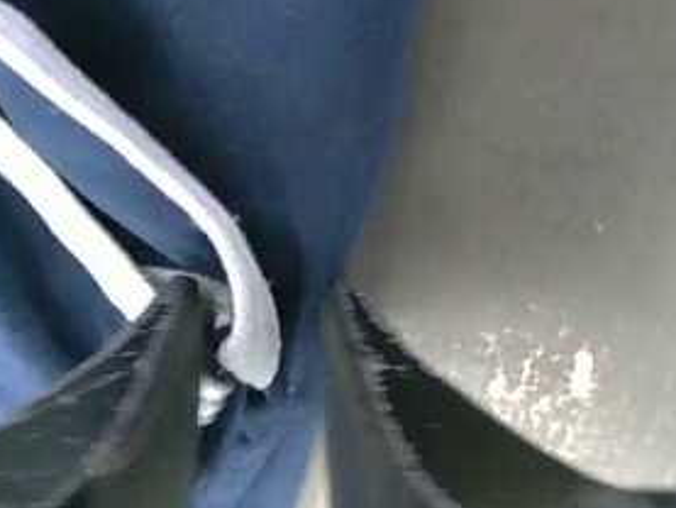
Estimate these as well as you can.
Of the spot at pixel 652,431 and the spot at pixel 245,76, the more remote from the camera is the spot at pixel 652,431.
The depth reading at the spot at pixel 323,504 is 18.4 cm.
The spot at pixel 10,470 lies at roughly 7.6 cm from the camera.
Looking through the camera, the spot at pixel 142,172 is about 12.0 cm away.
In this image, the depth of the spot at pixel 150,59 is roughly 12.0 cm.
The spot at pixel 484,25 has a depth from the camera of 11.8 cm.
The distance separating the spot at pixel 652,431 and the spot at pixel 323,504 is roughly 6.7 cm.
